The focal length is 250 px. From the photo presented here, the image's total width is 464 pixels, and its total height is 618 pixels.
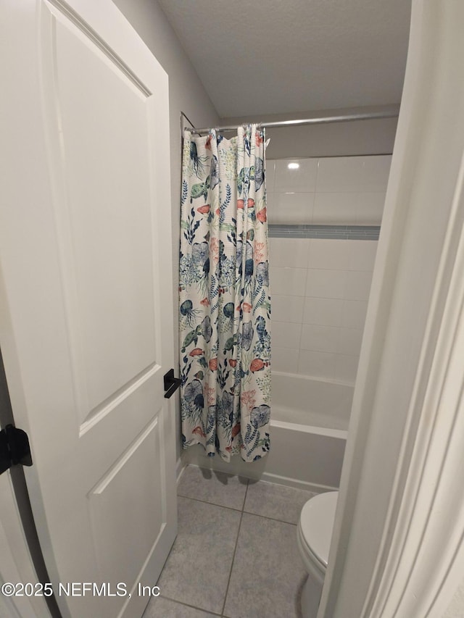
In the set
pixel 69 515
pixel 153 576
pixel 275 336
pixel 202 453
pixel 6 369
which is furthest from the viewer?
pixel 275 336

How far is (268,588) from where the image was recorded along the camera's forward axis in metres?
1.07

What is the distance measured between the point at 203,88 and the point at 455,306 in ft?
6.20

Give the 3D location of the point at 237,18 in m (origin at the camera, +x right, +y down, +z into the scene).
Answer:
(0.02, -1.23, 1.05)

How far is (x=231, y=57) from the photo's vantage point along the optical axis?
1267 millimetres

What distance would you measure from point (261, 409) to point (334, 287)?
116 cm

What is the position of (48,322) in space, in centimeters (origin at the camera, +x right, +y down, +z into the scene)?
(-37, 3, 49)

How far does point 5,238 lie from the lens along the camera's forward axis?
16.2 inches

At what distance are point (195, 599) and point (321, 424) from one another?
1374 millimetres

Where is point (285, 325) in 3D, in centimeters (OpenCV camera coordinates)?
(47, 15, 216)

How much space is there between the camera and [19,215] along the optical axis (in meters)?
0.43

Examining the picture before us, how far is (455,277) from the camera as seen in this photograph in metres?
0.22

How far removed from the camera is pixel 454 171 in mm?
216

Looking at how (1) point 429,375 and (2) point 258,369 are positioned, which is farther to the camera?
(2) point 258,369

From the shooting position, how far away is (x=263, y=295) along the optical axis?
4.31 ft

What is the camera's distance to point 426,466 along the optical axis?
0.25 meters

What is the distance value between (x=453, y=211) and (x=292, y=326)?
6.50 ft

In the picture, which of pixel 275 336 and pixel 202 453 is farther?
pixel 275 336

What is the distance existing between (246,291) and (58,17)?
1.04 meters

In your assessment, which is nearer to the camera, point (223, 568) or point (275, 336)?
point (223, 568)

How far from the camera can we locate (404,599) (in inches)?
11.4

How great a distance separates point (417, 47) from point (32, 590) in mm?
1138

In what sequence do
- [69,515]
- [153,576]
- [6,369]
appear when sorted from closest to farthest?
[6,369] → [69,515] → [153,576]
